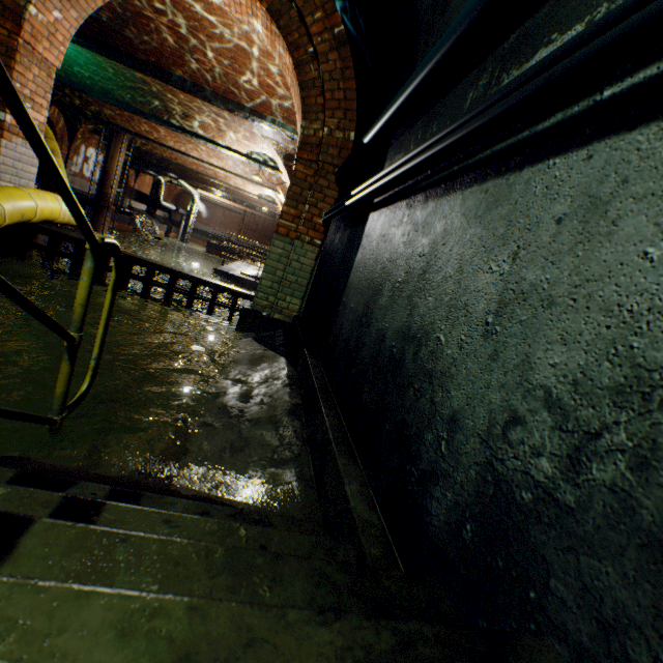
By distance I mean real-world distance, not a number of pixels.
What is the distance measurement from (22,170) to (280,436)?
5.02 meters

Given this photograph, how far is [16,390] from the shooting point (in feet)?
7.27

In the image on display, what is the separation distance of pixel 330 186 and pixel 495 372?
4052mm

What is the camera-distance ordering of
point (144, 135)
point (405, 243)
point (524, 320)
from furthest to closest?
point (144, 135) → point (405, 243) → point (524, 320)

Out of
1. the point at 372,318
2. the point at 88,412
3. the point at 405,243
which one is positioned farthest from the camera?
the point at 88,412

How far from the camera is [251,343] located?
4.11 m

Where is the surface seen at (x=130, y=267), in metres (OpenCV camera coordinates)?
(-2.79, -0.88, 4.59)

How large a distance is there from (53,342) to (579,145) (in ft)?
12.7

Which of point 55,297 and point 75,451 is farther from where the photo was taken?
point 55,297

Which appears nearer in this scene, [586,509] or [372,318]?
[586,509]

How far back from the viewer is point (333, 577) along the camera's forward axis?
72cm

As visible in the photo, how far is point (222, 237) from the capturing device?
4603 cm

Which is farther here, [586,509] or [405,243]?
[405,243]

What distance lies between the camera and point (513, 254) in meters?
0.90

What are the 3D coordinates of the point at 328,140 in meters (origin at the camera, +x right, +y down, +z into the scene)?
(-0.03, -2.41, 4.19)

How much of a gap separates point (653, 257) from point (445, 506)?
699 millimetres

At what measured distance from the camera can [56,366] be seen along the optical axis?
2656 millimetres

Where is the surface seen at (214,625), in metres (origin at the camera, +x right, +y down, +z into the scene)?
(-0.14, 0.36, 0.40)

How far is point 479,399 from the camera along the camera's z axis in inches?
33.9

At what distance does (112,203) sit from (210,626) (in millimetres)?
24040

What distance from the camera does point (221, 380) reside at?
116 inches

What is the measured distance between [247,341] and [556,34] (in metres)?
3.80

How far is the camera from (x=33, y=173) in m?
4.39
